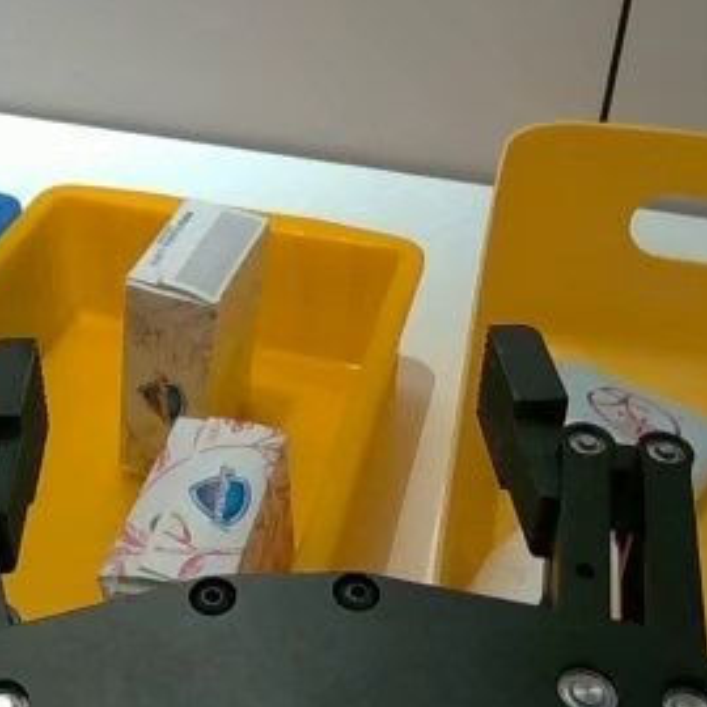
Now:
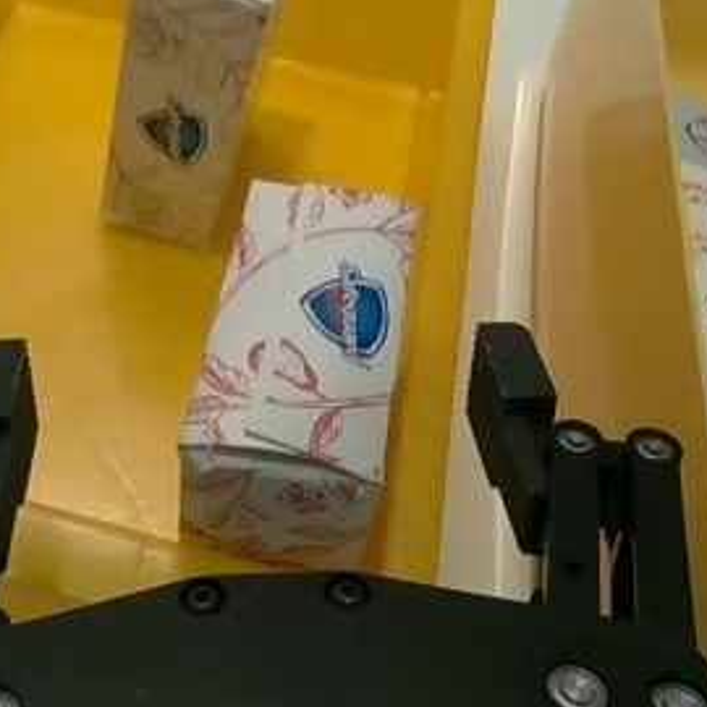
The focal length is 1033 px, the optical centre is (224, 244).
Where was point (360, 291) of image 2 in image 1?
[231, 484]
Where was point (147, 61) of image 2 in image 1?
[140, 346]
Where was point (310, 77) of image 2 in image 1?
[295, 361]
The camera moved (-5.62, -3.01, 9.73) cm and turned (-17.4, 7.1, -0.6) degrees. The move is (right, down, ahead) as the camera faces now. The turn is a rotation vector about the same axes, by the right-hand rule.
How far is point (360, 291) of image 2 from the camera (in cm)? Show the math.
In image 1: (231, 484)
Lens distortion: small
With the camera's turn undone = (231, 484) rotated by (17.4, -7.1, 0.6) degrees = (102, 165)
Shift in x = 102 - 360 = -258 px
Pixels from centre = 102 - 224 = -122 px
Depth = (focal length · move right - pixels from centre · move ahead) / shift = (1033 · (-5.62) - (-122) · 9.73) / (-258) = (-5805.46 - (-1187.06)) / (-258) = -4618.4 / (-258) = 17.9 cm
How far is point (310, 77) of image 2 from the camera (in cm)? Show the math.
In image 1: (295, 361)
Lens distortion: small
With the camera's turn undone = (295, 361) rotated by (17.4, -7.1, 0.6) degrees = (166, 44)
Shift in x = 166 - 310 = -144 px
Pixels from centre = 166 - 224 = -58 px
Depth = (focal length · move right - pixels from centre · move ahead) / shift = (1033 · (-5.62) - (-58) · 9.73) / (-144) = (-5805.46 - (-564.34)) / (-144) = -5241.12 / (-144) = 36.4 cm
